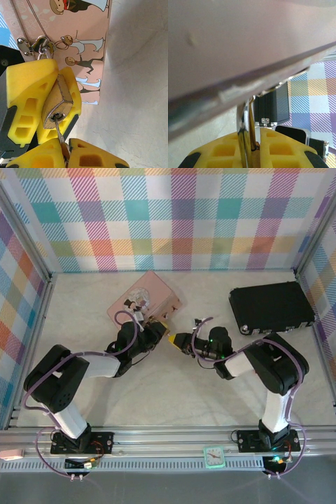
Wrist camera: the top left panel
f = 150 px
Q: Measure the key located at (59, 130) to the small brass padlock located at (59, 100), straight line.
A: That's roughly 0.8 inches.
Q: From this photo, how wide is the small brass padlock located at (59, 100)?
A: Something like 0.7 inches.
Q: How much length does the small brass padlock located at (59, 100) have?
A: Best guess, 1.3 inches.
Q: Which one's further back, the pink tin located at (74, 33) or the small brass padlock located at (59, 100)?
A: The pink tin is farther.
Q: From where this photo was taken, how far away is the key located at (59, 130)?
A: I'd say 3.7 inches.
